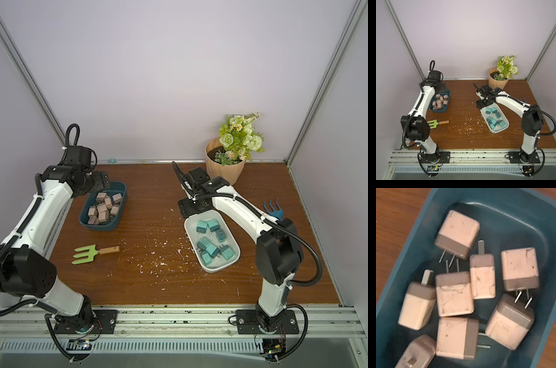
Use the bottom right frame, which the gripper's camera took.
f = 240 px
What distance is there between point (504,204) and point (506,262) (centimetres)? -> 7.6 centimetres
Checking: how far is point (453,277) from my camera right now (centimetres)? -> 28.3 centimetres
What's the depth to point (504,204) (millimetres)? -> 304 millimetres
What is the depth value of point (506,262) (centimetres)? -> 28.0 centimetres
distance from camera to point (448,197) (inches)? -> 11.4 inches
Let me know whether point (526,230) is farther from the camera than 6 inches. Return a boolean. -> true
